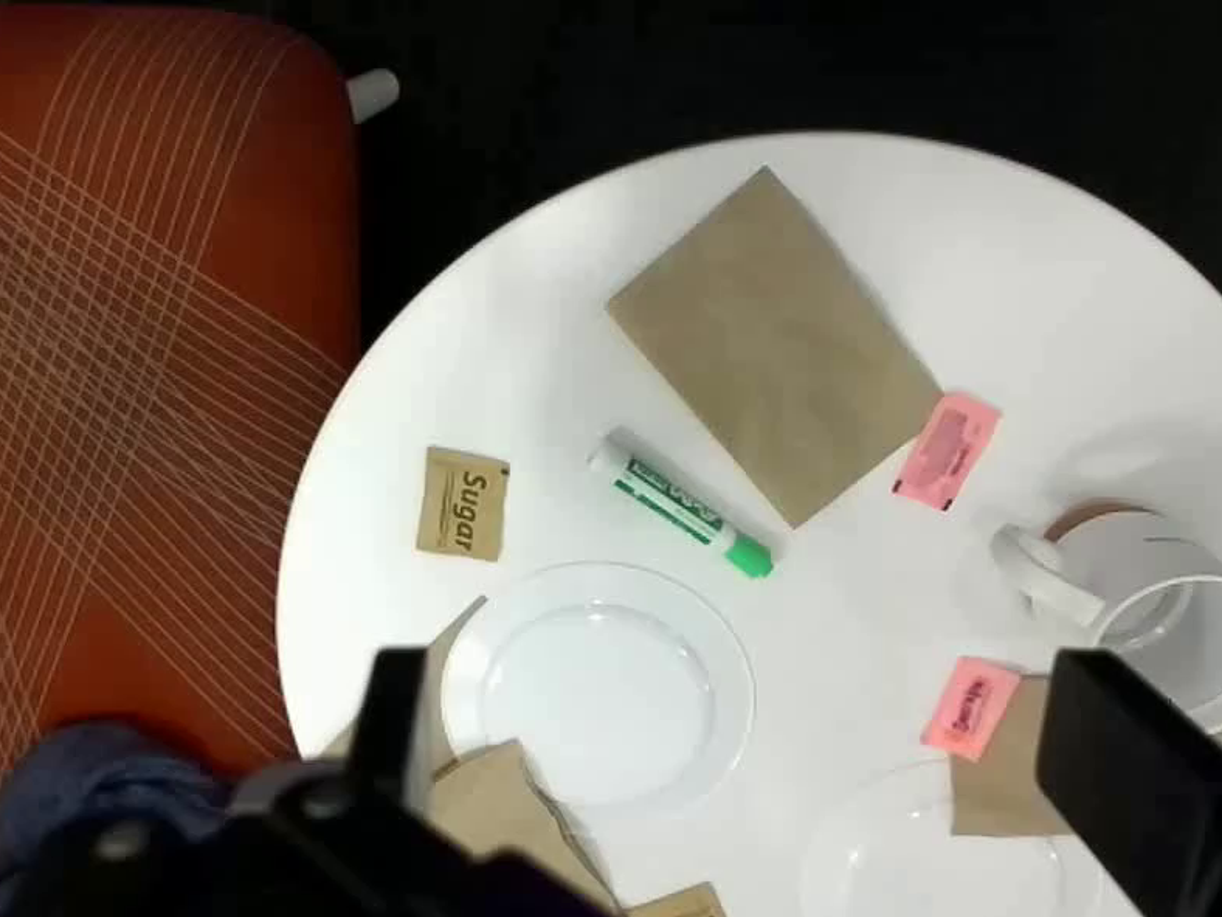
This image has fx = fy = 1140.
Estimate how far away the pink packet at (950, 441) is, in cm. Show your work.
True size ≈ 6.1 cm
Edge pixels: (916, 499), (976, 400)
Size in the image = √((976 - 916)² + (499 - 400)²) = 116 px
Depth = focal length · true size / size in the image = 1140 · 6.1 / 116 = 59.9 cm
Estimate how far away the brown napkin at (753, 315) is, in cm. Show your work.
True size ≈ 16.2 cm
Edge pixels: (685, 235), (878, 462)
Size in the image = √((878 - 685)² + (462 - 235)²) = 298 px
Depth = focal length · true size / size in the image = 1140 · 16.2 / 298 = 62.0 cm
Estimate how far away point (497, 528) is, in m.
0.648
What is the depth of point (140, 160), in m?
0.856
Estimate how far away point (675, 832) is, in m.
0.727
